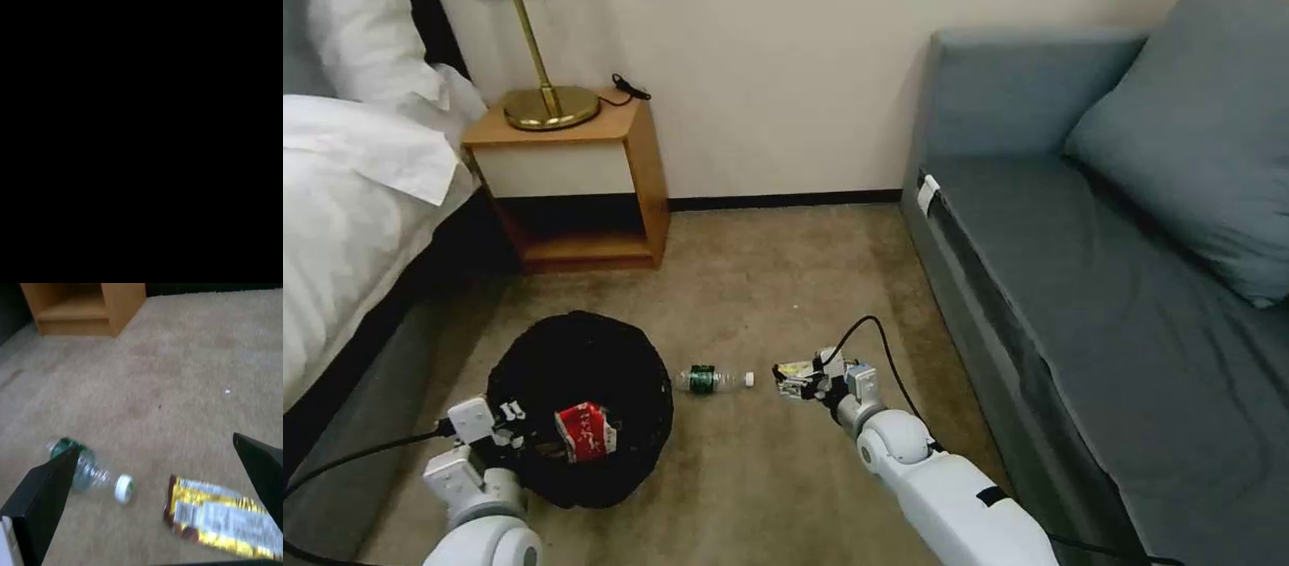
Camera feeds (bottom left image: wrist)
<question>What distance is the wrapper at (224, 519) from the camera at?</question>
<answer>27.3 cm or so.</answer>
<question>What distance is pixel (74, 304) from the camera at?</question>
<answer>80.6 cm or so.</answer>
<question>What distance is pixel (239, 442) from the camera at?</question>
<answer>12.1 cm or so.</answer>
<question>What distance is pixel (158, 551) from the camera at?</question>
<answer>27.7 cm or so.</answer>
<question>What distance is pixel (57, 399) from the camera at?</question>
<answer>54.4 cm or so.</answer>
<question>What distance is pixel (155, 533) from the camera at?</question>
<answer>29.0 cm or so.</answer>
